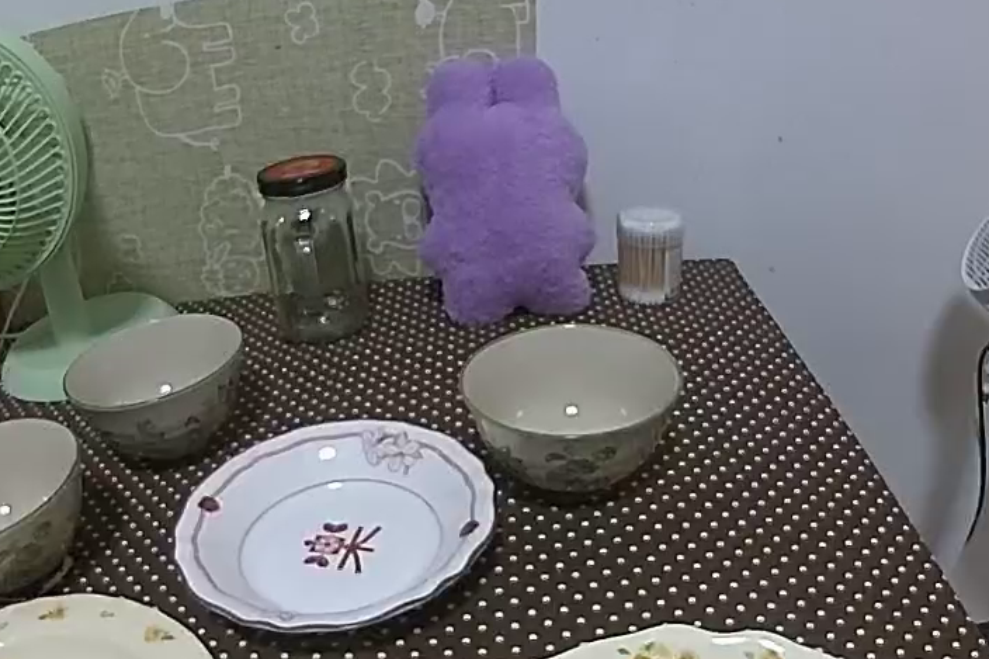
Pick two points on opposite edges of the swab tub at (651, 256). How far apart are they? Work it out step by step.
Physical size ≈ 8.0 cm
Opposite edges: (649, 208), (649, 305)
Size in the image = 305 - 208 = 97 px
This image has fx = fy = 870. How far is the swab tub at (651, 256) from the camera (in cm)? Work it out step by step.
Depth = focal length × physical size / size in the image = 870 × 8.0 / 97 = 71.8 cm
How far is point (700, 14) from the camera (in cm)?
67.2
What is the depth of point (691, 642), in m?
0.36
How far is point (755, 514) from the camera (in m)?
0.48
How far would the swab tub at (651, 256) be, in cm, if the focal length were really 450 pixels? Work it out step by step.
Depth = focal length × physical size / size in the image = 450 × 8.0 / 97 = 37.1 cm
